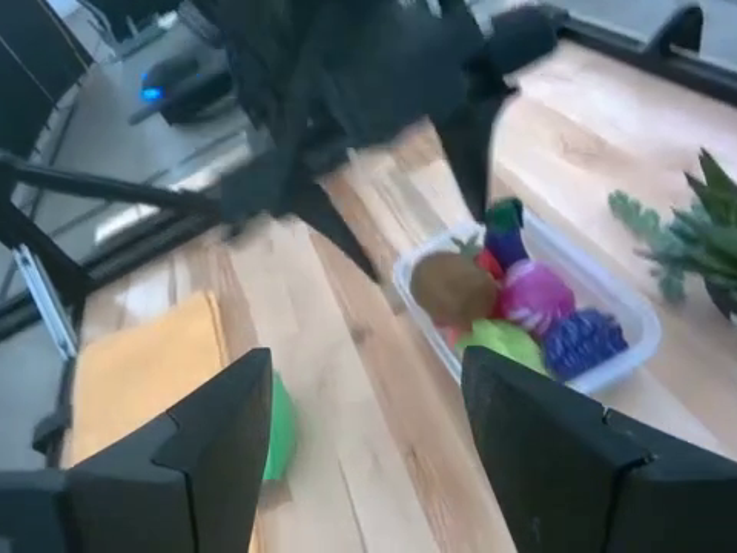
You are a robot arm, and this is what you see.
### Could you work out the distance between the surface at [389, 498] and the surface at [528, 83]? Round it. Tell me briefly.
Best guess: 0.51 metres.

### From this vantage point, how far off is the surface at [148, 435]? Round it. Tell me briefly.
Around 0.06 metres.

### If I'm looking through this camera, how far away is the surface at [266, 288]? Round it. Tell me briefly.
Somewhere near 0.54 metres.

### Which one's further back, the surface at [528, 83] or the surface at [191, 324]? Answer in a sentence.
It would be the surface at [528, 83].

### Find the depth of the surface at [389, 498]. Round it. Tell me briefly.
0.35 metres from the camera.

### Do you think the surface at [570, 148] or the surface at [82, 80] is closer to the camera? Answer in a sentence.
The nearer one is the surface at [570, 148].

### If you measured straight from the surface at [191, 324] to the surface at [148, 435] with a ruler, what would you get? Round it. Tell me briefly.
Somewhere around 0.48 metres.

### From the surface at [570, 148], how far is the surface at [266, 288]? Round it. Tell me briefly.
Around 0.35 metres.

